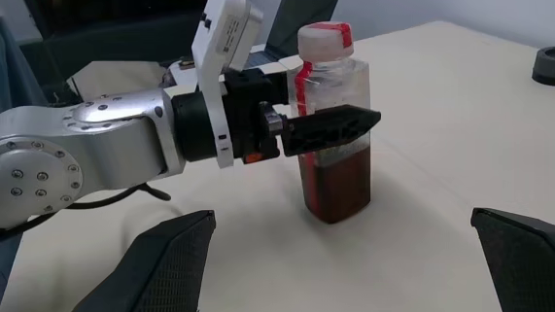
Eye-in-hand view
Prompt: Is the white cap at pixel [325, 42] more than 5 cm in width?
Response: no

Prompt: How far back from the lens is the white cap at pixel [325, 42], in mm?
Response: approx. 251 mm

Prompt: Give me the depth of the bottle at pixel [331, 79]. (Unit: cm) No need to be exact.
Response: approx. 26 cm

